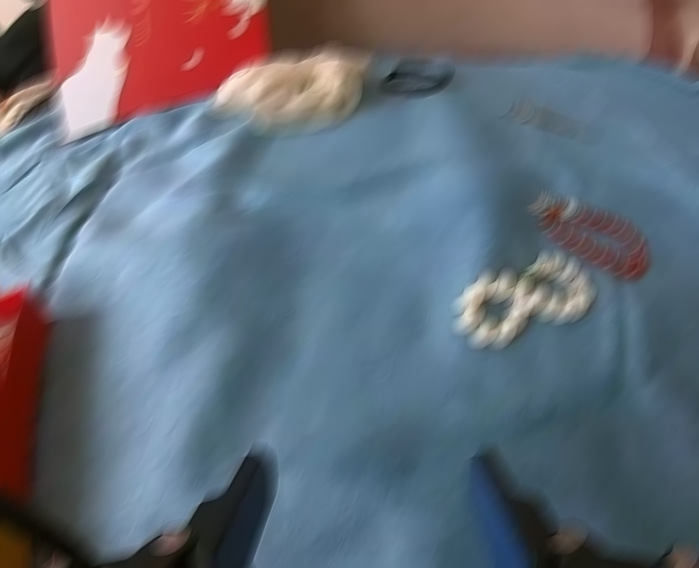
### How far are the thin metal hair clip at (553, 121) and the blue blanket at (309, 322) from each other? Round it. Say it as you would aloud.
Twenty-seven centimetres.

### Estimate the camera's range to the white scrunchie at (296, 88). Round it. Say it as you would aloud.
Twenty-nine centimetres.

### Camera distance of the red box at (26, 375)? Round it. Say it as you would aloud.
Fifteen centimetres.

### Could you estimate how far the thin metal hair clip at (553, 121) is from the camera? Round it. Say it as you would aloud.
Thirty centimetres.

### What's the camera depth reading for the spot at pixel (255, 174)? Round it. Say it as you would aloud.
Twenty-five centimetres.

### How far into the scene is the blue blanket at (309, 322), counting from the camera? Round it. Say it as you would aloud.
Eighteen centimetres.

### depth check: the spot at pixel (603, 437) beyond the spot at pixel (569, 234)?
No.

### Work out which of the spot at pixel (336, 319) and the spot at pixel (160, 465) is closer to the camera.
The spot at pixel (160, 465).

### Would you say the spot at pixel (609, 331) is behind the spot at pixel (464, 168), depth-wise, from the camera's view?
No.

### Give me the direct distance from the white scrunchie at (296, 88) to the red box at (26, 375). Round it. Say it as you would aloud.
Twenty-six centimetres.

